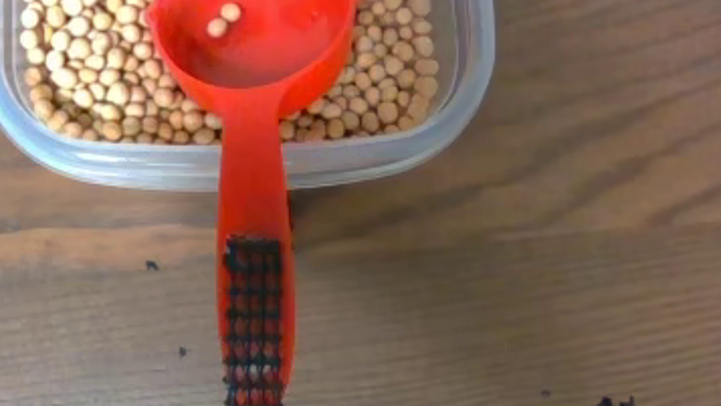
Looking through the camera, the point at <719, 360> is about 29.3cm away.
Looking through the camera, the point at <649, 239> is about 29.8cm away.
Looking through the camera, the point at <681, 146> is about 31.1cm away.
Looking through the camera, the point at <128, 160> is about 18.7cm away.
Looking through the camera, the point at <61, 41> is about 20.3cm away.
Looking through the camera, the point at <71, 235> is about 24.5cm away.
